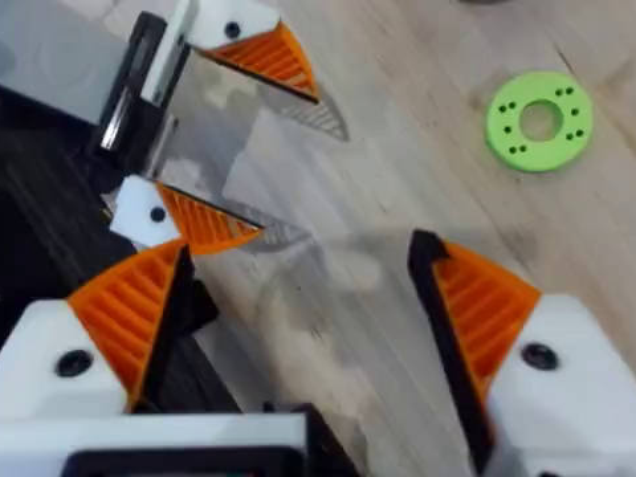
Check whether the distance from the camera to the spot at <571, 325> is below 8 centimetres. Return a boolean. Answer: False
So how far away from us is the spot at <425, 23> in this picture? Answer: Looks like 46.1 centimetres.
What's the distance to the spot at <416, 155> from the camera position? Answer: I'd estimate 46.9 centimetres.
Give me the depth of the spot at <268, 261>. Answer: Depth: 49.2 centimetres.
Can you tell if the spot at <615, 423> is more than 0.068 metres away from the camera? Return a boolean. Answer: True
